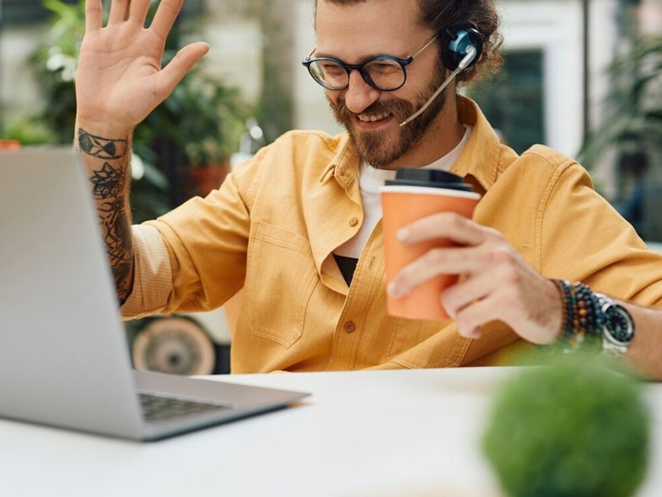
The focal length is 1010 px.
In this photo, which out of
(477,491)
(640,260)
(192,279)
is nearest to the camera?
(477,491)

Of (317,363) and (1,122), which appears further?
(1,122)

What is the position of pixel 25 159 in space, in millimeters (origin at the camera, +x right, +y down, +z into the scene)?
(-246, -71, 796)

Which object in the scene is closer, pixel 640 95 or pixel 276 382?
pixel 276 382

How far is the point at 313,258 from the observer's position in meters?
1.54

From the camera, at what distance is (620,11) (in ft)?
16.7

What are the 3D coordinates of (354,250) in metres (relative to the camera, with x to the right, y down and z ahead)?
(0.04, 0.00, 1.57)

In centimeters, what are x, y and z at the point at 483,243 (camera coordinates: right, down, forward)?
(15, -1, 104)

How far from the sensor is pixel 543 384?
0.46 metres

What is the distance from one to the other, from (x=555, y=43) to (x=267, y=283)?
3935 mm

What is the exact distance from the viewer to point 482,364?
1.44 meters

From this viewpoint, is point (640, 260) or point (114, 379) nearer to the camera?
point (114, 379)

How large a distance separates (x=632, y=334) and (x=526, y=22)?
13.8ft

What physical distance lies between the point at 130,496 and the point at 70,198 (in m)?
0.23

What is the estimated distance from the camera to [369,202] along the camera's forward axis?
1.60 meters

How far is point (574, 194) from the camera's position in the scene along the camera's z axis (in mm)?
1487

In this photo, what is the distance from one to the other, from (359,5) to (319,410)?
772 millimetres

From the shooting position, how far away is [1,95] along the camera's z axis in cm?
555

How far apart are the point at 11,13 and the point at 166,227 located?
4.32 metres

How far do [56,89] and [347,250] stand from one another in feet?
12.6

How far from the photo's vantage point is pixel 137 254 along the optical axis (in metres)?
1.59

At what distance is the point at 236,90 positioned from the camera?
17.4ft

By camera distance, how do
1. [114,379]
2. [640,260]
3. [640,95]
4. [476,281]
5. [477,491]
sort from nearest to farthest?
[477,491]
[114,379]
[476,281]
[640,260]
[640,95]
